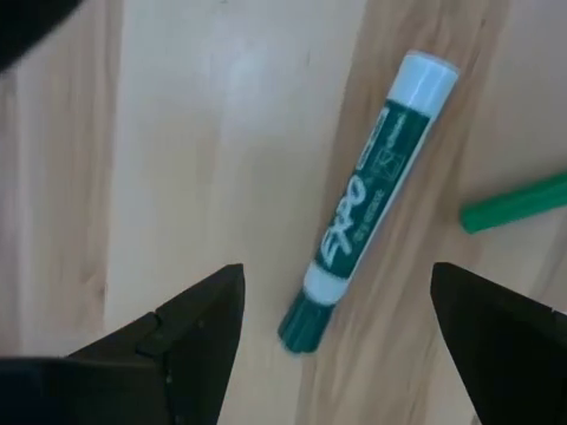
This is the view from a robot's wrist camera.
The point at (x=516, y=236) sits 13.9 cm from the camera.
In this image, the depth of the point at (x=82, y=174) is roughly 16.8 cm.
The range from the camera to the point at (x=396, y=142) is 12.1 cm.
In the depth comparison of the point at (x=519, y=403) and the point at (x=339, y=60), the closer one is the point at (x=519, y=403).
The distance between the lens and the point at (x=300, y=130) is 14.4 cm.
